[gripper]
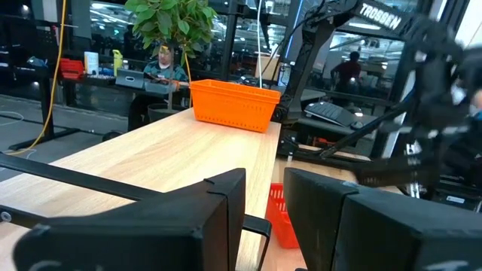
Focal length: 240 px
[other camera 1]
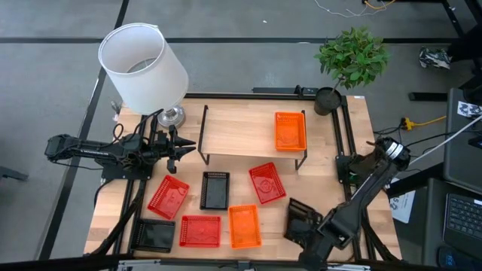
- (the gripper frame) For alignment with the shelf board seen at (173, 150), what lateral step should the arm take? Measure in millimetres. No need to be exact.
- left 93 millimeters
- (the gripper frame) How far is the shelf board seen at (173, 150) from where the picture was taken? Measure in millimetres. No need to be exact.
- about 289 millimeters
